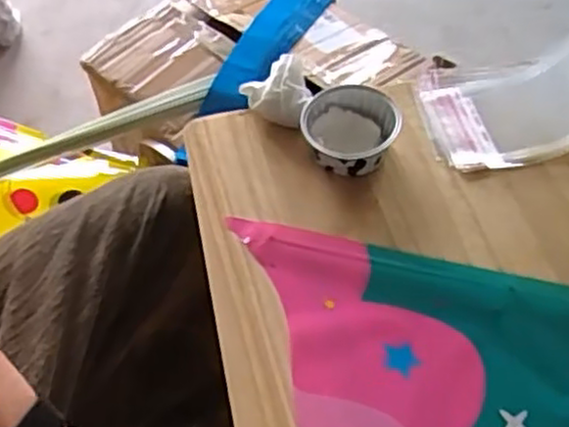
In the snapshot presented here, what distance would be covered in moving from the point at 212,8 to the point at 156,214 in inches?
21.40

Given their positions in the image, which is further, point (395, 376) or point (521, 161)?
point (521, 161)

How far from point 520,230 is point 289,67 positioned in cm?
24.4

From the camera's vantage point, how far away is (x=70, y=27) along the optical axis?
1.729m

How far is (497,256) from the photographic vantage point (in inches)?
23.23

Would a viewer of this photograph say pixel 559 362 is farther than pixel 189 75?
No

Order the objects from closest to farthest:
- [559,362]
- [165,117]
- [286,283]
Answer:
1. [559,362]
2. [286,283]
3. [165,117]

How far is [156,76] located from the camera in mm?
1007

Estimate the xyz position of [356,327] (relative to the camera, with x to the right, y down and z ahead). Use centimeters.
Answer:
(5.4, 8.5, 54.8)

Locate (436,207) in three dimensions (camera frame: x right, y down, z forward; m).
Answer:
(0.124, -0.005, 0.615)

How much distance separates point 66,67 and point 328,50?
2.338 ft

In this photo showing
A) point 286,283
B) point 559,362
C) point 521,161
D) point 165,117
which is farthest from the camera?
point 165,117

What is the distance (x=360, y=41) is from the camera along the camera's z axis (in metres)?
1.082

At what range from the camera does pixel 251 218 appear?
2.019ft

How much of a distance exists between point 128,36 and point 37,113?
55.1 centimetres

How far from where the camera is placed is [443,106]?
2.246 ft

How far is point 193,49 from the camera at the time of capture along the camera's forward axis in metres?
1.032

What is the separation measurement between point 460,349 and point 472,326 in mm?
21

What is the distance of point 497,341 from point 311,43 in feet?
2.026

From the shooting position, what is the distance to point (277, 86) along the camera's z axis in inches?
26.38

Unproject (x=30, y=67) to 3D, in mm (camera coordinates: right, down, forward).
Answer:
(-532, -306, 1566)

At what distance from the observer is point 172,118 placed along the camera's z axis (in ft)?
3.139

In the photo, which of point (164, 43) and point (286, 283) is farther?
point (164, 43)
